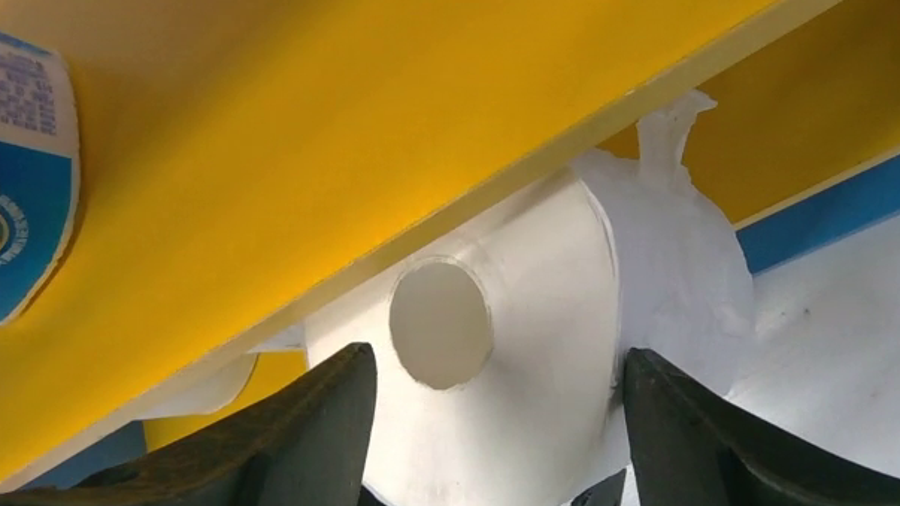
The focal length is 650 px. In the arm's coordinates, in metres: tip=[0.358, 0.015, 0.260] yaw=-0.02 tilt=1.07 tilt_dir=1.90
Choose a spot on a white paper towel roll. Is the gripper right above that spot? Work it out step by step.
White paper towel roll: pixel (591, 270)
Spot straight below the gripper: (511, 355)
Offset right in the picture ≈ 0.021 m
Offset up in the picture ≈ 0.018 m
Picture right, in the arm's axes = (cos(yaw), sin(yaw)) = (cos(-0.02), sin(-0.02)) = (1.000, -0.020)
Picture up, in the arm's axes = (-sin(yaw), cos(yaw)) = (0.020, 1.000)
Move = offset right × picture right + offset up × picture up = 0.021 × (1.000, -0.020) + 0.018 × (0.020, 1.000) = (0.021, 0.018) m
Target = tip + move = (0.358, 0.015) + (0.021, 0.018) = (0.379, 0.033) m
Distance to move = √(0.021² + 0.018²) = 0.028 m
Lined up (within 0.02 m)? 0.028 ≥ 0.02, so no
